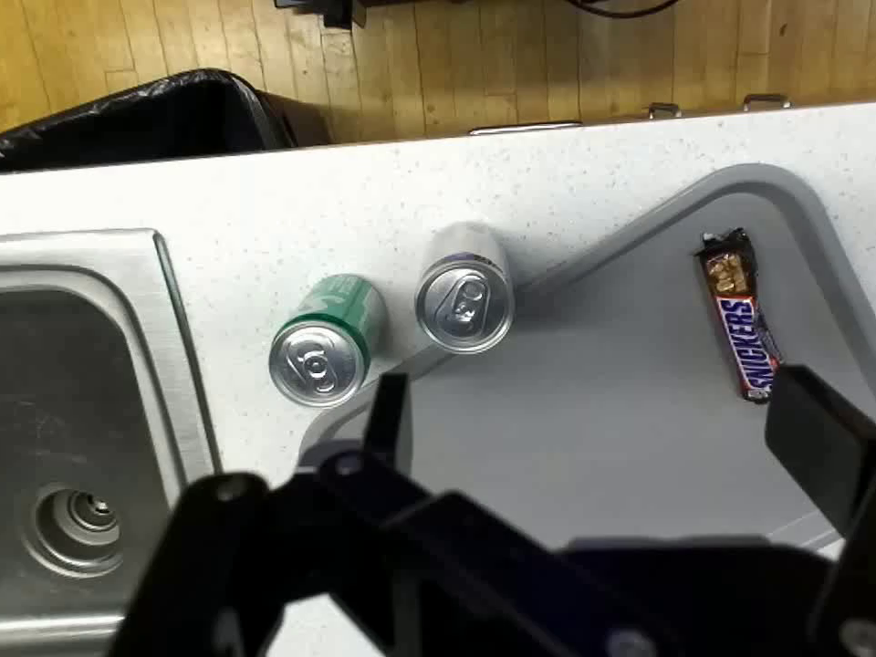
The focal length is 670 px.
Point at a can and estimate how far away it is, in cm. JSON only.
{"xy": [331, 331], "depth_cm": 37.1}
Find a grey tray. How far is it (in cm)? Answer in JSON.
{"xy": [587, 425], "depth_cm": 50.1}
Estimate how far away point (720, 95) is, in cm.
124.3
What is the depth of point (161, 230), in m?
0.456
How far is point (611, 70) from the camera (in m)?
1.229
